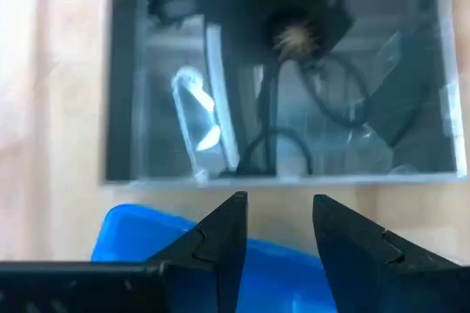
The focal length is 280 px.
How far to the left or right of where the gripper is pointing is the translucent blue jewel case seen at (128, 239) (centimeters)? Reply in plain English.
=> Lining my fingers up with the translucent blue jewel case seen at (128, 239) takes a sideways move of 6.2 centimeters to the left.
